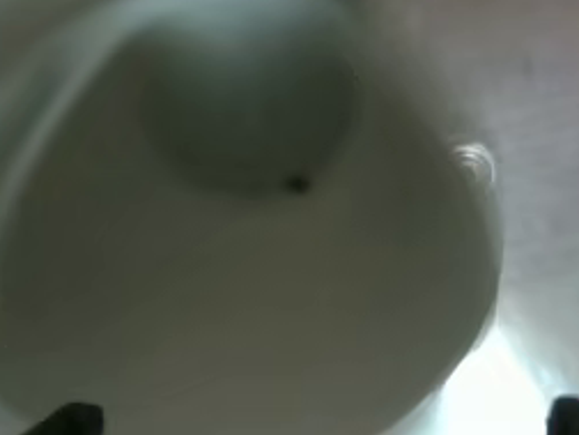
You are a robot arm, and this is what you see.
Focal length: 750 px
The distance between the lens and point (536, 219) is 17.9 centimeters.
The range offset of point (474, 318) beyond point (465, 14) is 2.9 centimeters.
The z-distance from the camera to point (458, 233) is 18.2 centimeters.
